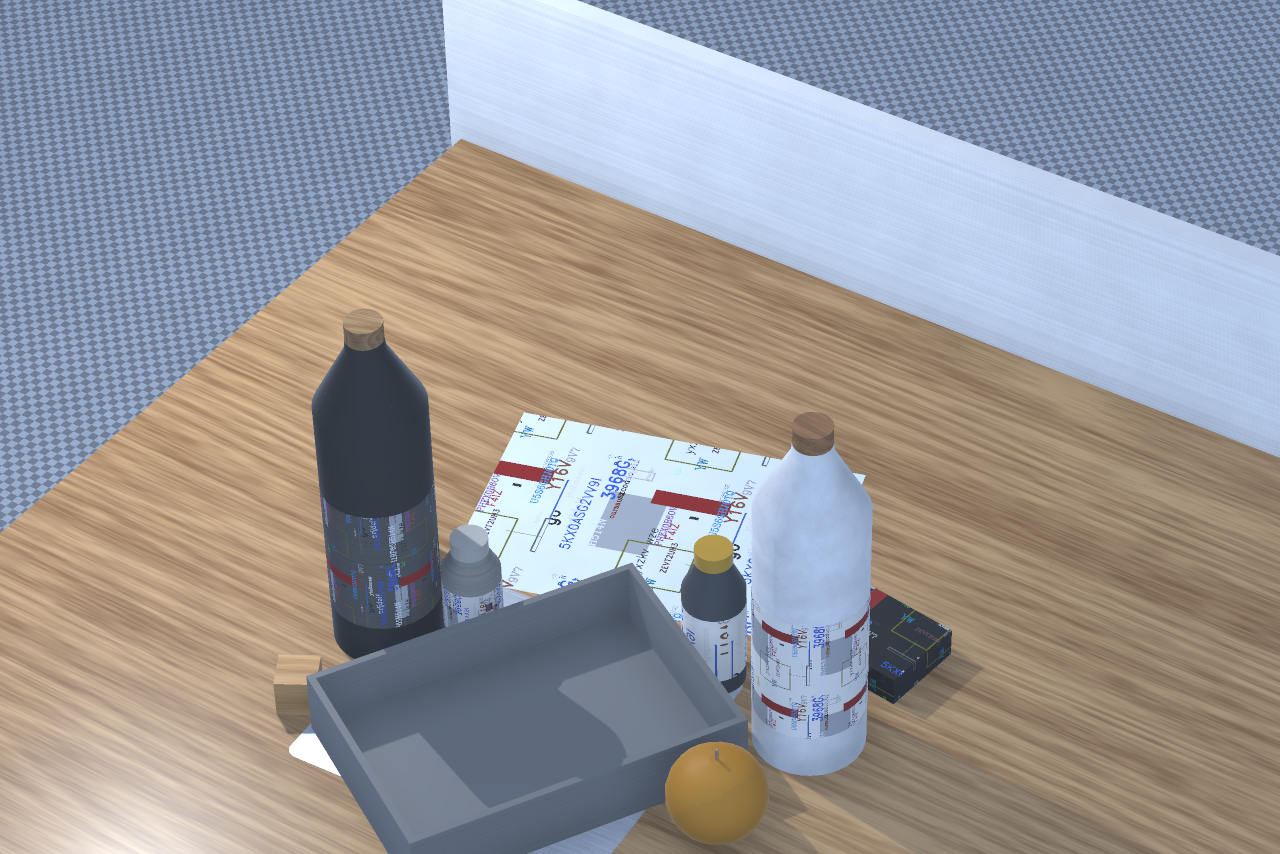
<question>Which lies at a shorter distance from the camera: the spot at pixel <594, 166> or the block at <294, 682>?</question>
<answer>The block at <294, 682>.</answer>
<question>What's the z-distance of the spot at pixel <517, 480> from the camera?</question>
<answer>About 10.3 feet.</answer>
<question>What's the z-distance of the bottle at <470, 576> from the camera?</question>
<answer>About 9.6 feet.</answer>
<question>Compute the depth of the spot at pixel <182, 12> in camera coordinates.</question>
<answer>About 15.6 feet.</answer>
